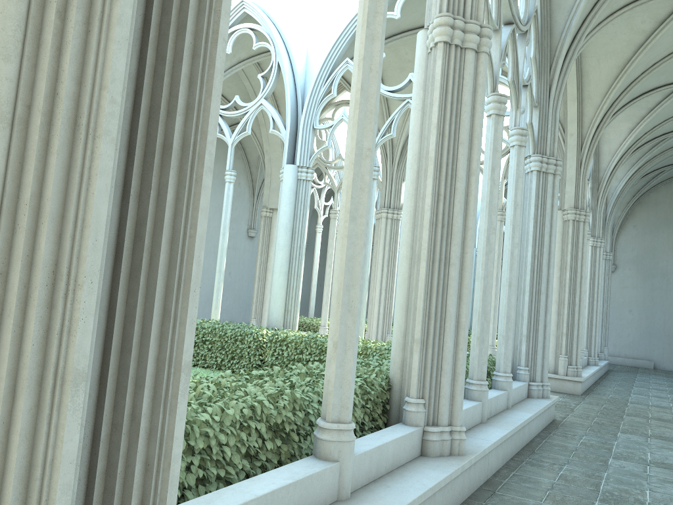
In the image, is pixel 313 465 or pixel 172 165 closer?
pixel 172 165

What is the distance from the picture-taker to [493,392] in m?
7.25

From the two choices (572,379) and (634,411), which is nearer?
(634,411)

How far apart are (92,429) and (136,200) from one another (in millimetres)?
748

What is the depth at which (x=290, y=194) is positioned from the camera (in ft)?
36.7

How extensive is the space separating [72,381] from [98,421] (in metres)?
0.37

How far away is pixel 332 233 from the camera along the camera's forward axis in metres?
16.3

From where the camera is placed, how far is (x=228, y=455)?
3.20m

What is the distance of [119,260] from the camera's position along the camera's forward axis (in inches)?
74.6

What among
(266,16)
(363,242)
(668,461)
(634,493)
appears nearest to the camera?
(363,242)

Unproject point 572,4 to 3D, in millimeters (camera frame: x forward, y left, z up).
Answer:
(8843, -3575, 3754)

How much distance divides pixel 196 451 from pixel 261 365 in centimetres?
727

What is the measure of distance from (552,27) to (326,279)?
901 centimetres

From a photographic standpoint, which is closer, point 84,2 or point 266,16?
point 84,2

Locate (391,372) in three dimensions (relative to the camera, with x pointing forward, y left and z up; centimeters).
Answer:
(512, -48, -105)

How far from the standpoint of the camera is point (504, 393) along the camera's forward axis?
733cm

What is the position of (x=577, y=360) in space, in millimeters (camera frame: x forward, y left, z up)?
(12924, -5341, -2397)

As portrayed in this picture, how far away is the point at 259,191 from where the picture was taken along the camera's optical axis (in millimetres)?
23404

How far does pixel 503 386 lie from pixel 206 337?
569 cm

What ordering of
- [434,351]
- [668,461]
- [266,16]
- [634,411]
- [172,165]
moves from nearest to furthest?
[172,165] → [434,351] → [668,461] → [634,411] → [266,16]

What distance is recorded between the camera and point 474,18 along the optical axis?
5217 millimetres

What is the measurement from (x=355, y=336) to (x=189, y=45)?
211 centimetres

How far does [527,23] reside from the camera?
8067 millimetres
